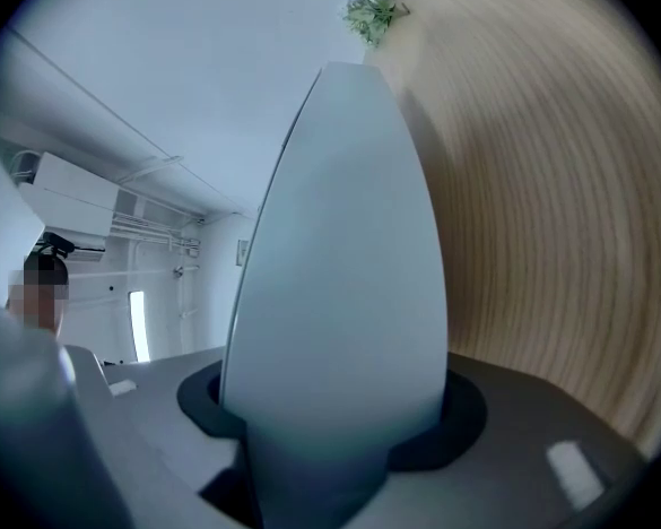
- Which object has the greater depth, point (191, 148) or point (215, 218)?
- point (215, 218)
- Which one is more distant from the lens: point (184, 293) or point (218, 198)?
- point (184, 293)
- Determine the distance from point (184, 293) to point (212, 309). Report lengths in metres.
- approximately 0.63 m
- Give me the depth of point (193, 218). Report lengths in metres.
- approximately 2.49 m
